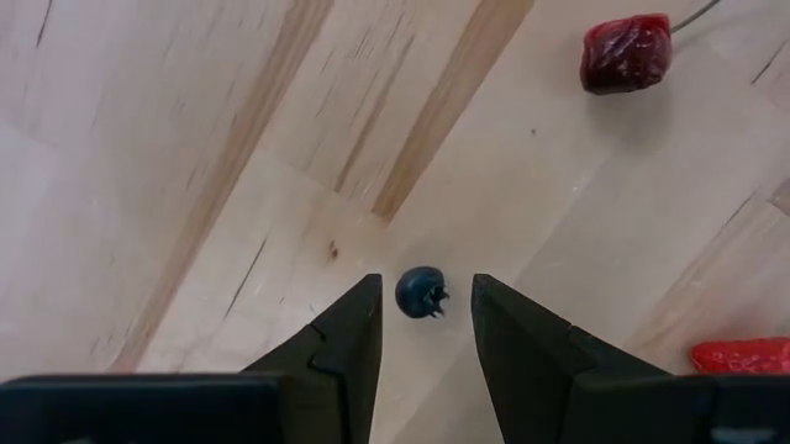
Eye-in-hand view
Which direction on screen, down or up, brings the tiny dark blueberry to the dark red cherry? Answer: Up.
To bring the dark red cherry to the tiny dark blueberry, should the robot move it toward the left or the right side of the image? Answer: Left.
